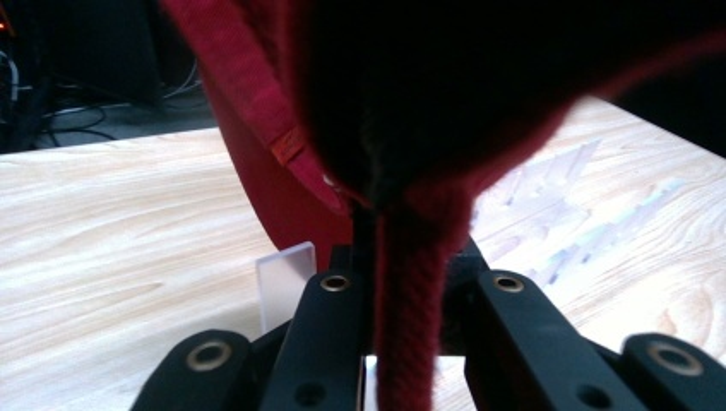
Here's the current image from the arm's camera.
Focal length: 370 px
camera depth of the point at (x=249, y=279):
35.2 centimeters
